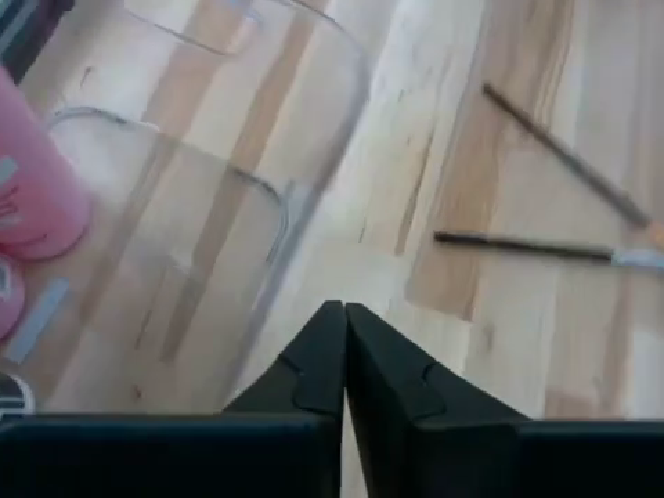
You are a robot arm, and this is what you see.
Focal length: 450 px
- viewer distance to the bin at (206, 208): 0.24 metres
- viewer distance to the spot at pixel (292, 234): 0.24 metres
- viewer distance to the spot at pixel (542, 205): 0.27 metres
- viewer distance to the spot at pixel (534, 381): 0.23 metres
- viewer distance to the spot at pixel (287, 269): 0.23 metres
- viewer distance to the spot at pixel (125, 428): 0.03 metres
